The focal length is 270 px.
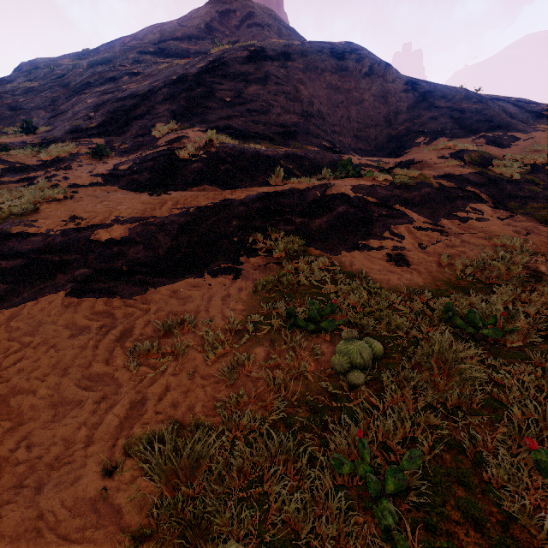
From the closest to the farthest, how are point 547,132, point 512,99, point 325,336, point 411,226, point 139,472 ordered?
point 139,472, point 325,336, point 411,226, point 547,132, point 512,99

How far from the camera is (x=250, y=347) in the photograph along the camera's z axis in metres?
3.14

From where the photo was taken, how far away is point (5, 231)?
5.08 m

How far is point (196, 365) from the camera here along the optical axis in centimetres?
296

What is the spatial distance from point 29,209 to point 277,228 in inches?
210

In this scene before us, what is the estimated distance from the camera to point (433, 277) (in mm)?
4496

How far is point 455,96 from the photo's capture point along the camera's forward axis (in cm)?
1609

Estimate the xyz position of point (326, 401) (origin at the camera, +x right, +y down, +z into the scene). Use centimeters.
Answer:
(45, 109, 236)

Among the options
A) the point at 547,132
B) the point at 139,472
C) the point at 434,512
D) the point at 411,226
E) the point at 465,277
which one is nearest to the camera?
the point at 434,512

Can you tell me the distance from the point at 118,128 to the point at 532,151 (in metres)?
17.3

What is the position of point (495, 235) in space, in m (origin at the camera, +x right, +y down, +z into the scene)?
(4.80, -0.84, 5.94)

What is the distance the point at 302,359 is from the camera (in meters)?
2.91

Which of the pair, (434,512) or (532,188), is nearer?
(434,512)

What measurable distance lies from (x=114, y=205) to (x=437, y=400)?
22.6ft

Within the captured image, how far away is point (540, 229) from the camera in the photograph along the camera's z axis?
624 cm

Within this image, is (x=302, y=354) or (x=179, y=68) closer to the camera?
(x=302, y=354)

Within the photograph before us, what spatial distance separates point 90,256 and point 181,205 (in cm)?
205

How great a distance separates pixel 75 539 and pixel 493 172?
12256 mm

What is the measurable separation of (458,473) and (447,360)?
0.99m

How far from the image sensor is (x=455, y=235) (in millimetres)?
5816

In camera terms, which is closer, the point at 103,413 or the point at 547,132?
the point at 103,413

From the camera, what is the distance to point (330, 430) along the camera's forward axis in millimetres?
2098

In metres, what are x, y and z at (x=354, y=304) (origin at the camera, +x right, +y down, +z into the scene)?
(1.10, 0.42, 3.77)
